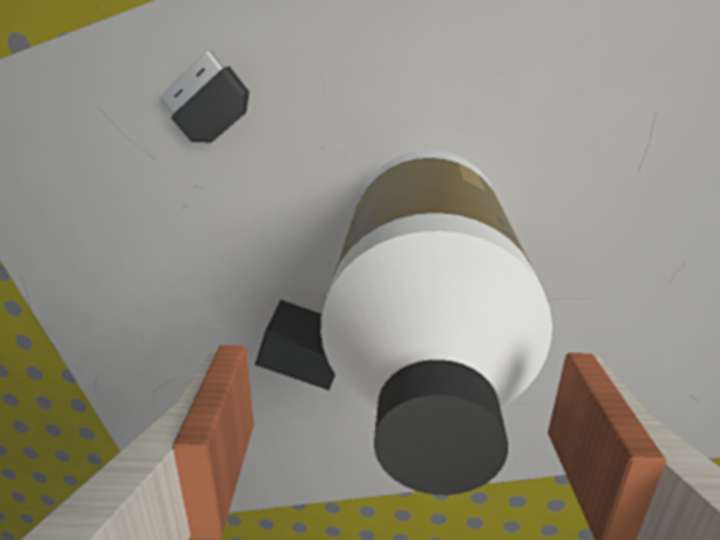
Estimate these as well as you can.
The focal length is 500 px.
How far does the camera sit from the block located at (296, 345), in millimetres? No need to be exact. -> ~244 mm
What's the distance to the plug located at (206, 99) from the camera position, in millimetres? No need to be exact. -> ~222 mm
what depth is the spot at (572, 185) at
(in millimetres) No need to be exact. -> ~231 mm
Find the distance between the plug located at (206, 99) and the spot at (89, 156). (in millimetres) No need to be exact. -> ~75 mm
